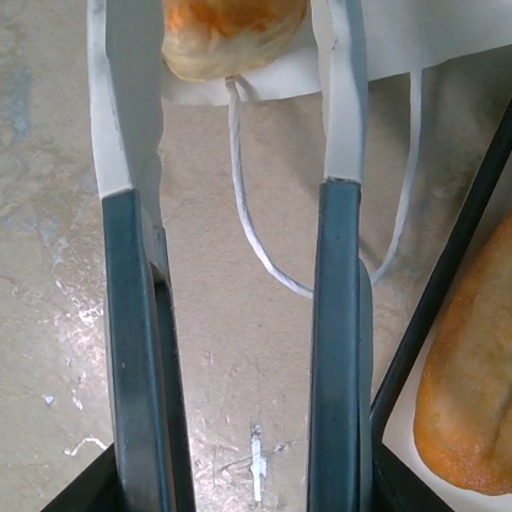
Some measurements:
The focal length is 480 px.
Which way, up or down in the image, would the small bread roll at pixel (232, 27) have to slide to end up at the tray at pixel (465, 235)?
down
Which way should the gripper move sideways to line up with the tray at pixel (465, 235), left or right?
right
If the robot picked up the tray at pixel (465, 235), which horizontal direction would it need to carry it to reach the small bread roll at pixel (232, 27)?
left
